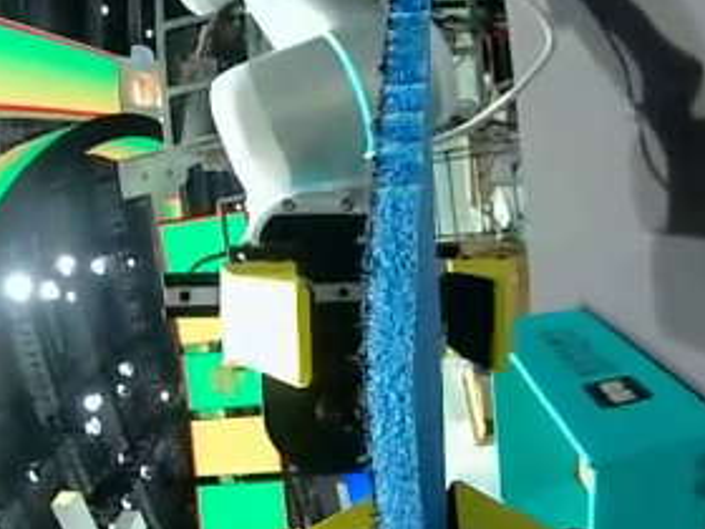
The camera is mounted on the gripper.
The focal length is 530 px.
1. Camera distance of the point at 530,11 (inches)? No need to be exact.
29 inches
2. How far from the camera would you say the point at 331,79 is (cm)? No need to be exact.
34 centimeters
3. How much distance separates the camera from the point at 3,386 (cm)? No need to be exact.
472 centimeters
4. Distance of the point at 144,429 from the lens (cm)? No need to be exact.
683 centimeters
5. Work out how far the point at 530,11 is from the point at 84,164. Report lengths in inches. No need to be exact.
260 inches
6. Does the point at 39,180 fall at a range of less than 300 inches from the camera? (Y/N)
Y
